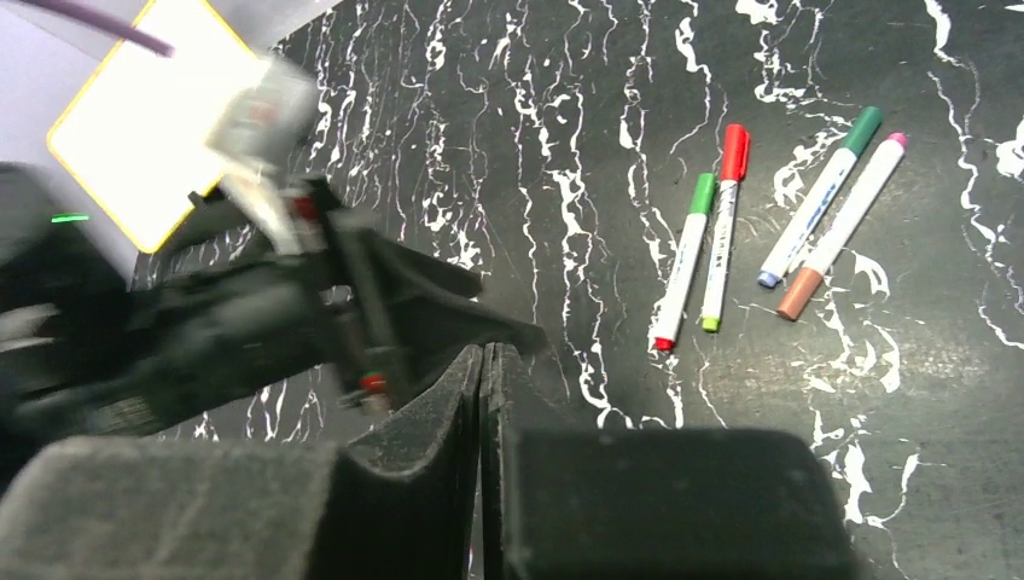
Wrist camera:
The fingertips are twenty-two centimetres off the work surface.
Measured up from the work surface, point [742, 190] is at zero centimetres.
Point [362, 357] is eighteen centimetres above the work surface.
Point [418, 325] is seventeen centimetres above the work surface.
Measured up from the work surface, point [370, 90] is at zero centimetres.
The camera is thirty-four centimetres above the work surface.
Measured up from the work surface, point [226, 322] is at twenty-two centimetres.
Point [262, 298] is twenty-one centimetres above the work surface.
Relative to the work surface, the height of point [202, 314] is twenty-three centimetres.
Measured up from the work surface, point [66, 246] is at twenty-eight centimetres.
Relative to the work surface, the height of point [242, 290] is twenty-two centimetres.
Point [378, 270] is twenty centimetres above the work surface.
